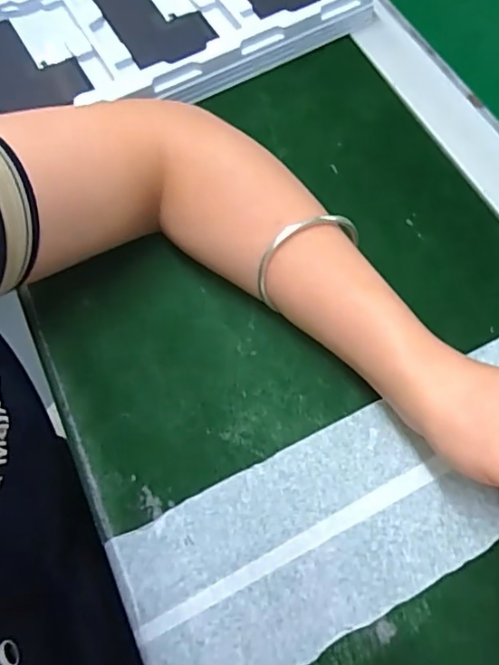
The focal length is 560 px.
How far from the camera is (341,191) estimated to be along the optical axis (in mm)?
375

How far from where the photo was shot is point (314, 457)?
311 mm

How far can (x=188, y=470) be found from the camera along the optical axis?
0.31 metres

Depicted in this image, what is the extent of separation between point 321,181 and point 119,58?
0.566 feet

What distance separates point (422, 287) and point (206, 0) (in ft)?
0.93

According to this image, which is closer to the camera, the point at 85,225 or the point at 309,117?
the point at 85,225

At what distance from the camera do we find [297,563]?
0.961 ft

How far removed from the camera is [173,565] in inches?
11.69

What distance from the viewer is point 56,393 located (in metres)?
0.33

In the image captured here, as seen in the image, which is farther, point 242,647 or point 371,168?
point 371,168

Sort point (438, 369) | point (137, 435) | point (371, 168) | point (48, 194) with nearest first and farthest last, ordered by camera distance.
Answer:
point (438, 369) < point (48, 194) < point (137, 435) < point (371, 168)

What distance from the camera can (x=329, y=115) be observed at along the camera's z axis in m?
0.40

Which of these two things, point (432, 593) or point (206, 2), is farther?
point (206, 2)

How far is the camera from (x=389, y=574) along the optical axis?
0.29m

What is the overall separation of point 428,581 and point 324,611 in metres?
0.05

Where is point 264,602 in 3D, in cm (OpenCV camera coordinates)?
(1.0, 12.9, 28.8)

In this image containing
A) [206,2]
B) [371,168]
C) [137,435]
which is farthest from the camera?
[206,2]

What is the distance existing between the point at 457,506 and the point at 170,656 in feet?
0.52

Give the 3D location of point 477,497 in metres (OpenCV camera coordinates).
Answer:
(0.122, 0.085, 0.297)

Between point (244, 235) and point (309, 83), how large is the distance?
19.0cm

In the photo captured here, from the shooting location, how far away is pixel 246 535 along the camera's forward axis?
0.984ft

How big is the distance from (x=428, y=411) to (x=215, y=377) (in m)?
0.13

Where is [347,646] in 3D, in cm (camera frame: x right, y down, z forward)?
(4.8, 14.6, 27.8)
